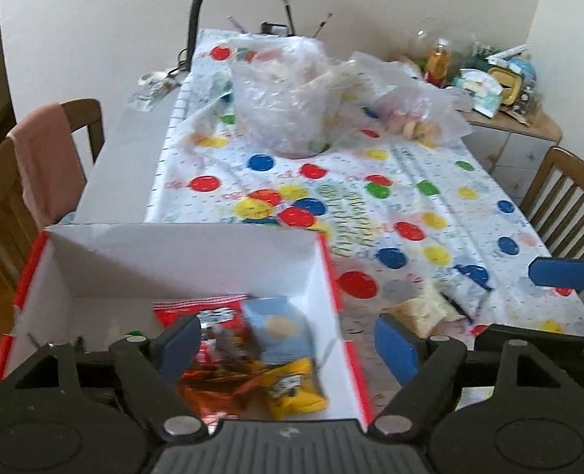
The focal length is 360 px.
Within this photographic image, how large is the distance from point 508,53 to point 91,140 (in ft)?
4.544

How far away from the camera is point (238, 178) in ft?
1.840

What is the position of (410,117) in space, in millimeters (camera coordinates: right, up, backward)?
(261, 262, -727)

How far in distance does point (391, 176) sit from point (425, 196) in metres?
0.072

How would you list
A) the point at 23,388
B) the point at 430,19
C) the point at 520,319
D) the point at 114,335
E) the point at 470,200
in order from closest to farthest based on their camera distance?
the point at 23,388 → the point at 114,335 → the point at 520,319 → the point at 470,200 → the point at 430,19

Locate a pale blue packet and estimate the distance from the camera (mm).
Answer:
(276, 327), 354 mm

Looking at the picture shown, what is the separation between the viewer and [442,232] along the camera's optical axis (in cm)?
54.1

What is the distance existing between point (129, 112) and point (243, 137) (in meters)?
0.280

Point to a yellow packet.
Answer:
(293, 387)

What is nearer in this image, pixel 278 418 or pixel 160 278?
pixel 278 418

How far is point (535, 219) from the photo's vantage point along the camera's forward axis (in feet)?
3.691

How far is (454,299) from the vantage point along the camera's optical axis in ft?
1.391

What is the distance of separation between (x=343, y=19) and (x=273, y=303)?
927 mm

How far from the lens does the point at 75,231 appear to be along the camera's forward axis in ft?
0.987

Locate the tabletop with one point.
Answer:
(437, 183)

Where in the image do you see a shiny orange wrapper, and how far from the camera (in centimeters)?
(216,387), 27.9 centimeters

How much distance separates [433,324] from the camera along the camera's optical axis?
1.212ft

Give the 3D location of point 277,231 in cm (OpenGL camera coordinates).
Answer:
(-1.3, 0.5, -33.8)

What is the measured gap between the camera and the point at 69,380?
0.217ft

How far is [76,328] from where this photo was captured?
33.2cm

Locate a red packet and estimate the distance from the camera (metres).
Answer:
(197, 305), 0.368 metres

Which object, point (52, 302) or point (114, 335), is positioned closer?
point (52, 302)
